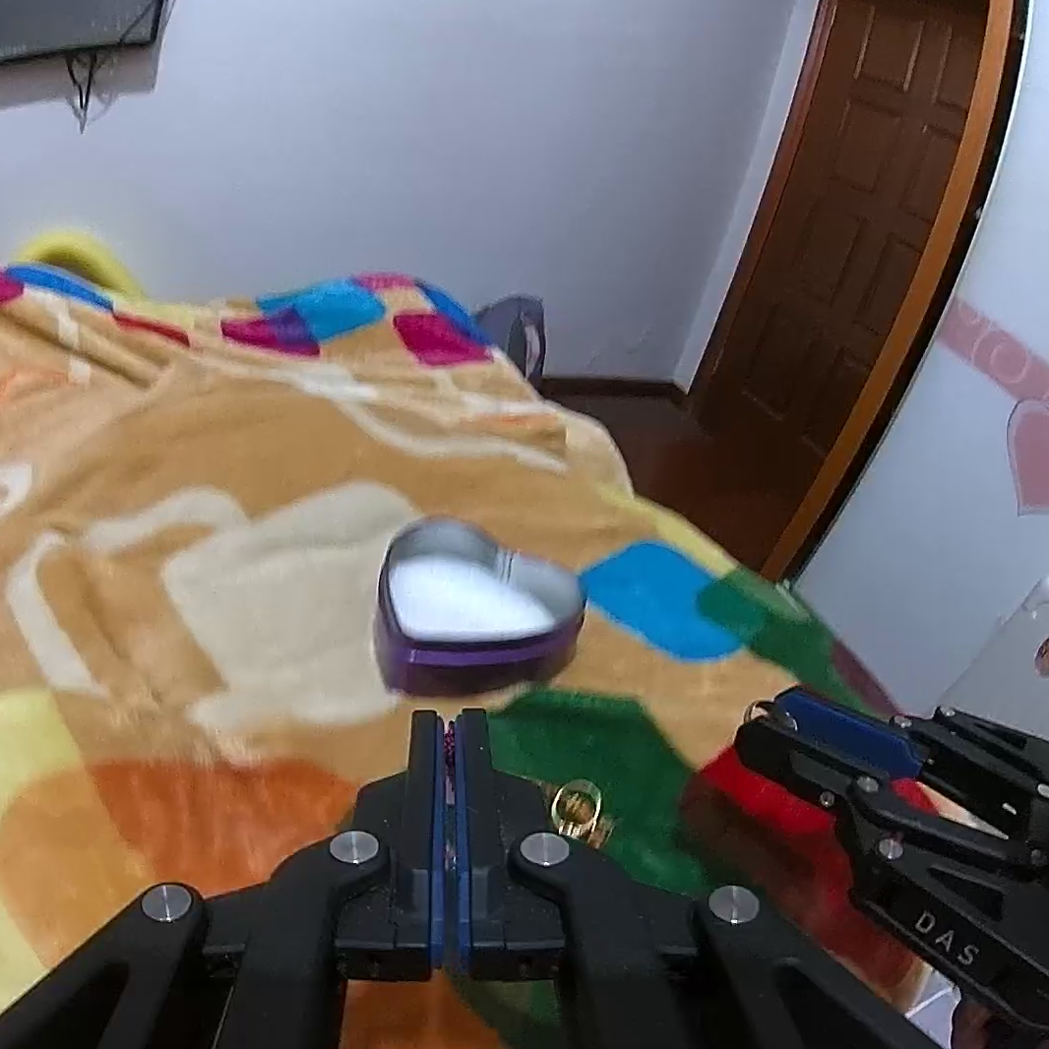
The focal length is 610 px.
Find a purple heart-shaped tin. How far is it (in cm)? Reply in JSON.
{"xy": [475, 614], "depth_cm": 29.0}
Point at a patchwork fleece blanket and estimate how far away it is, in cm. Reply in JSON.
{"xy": [108, 530], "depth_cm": 29.6}
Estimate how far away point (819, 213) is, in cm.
144.0
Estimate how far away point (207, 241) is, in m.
1.170
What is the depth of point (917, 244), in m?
1.166
